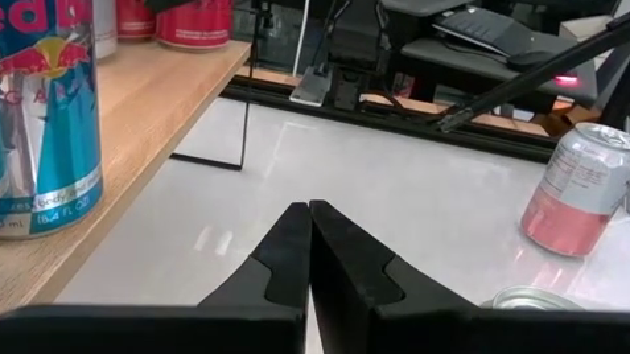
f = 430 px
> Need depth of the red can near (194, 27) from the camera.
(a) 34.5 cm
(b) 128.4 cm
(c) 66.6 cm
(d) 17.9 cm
a
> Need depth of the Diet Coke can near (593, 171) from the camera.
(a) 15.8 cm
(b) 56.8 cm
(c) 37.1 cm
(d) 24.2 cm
c
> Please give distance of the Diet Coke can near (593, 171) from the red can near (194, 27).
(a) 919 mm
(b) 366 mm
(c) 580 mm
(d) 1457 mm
b
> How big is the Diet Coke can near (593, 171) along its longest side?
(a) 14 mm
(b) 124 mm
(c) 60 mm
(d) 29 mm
b
